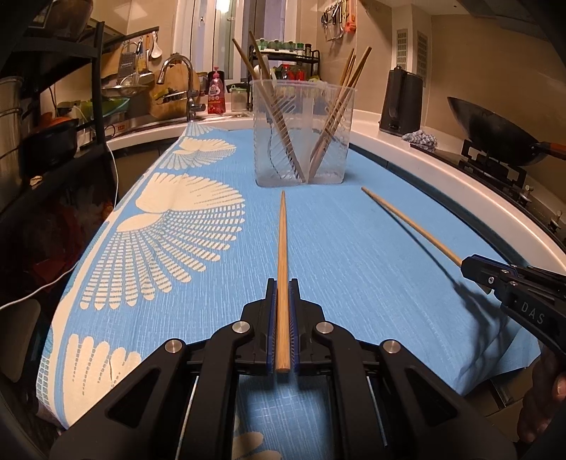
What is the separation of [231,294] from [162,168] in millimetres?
305

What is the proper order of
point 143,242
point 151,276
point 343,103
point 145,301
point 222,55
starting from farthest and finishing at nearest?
point 222,55 > point 343,103 > point 143,242 > point 151,276 > point 145,301

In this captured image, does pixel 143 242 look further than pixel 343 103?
No

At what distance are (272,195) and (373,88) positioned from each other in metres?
0.93

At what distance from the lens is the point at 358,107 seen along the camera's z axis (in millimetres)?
862

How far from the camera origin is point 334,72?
0.91 m

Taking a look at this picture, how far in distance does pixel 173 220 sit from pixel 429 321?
26.6cm

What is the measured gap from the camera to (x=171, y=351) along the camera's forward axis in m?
0.06

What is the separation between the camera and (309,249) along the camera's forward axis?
0.655 feet

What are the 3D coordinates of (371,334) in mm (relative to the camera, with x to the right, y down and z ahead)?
(58, 68, 123)

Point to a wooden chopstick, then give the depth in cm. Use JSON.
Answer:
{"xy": [282, 255], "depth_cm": 16.3}

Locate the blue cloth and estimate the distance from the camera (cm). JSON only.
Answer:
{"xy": [354, 248], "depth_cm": 20.1}

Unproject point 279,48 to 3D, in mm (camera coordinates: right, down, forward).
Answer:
(-20, -998, 886)

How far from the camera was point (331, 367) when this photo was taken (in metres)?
0.07

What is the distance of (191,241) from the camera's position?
0.20 m

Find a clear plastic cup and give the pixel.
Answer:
(301, 134)

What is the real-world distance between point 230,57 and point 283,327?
1.50 metres

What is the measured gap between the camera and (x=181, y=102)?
0.93 metres

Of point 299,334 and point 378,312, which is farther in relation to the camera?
point 378,312

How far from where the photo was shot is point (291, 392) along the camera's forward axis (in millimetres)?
93
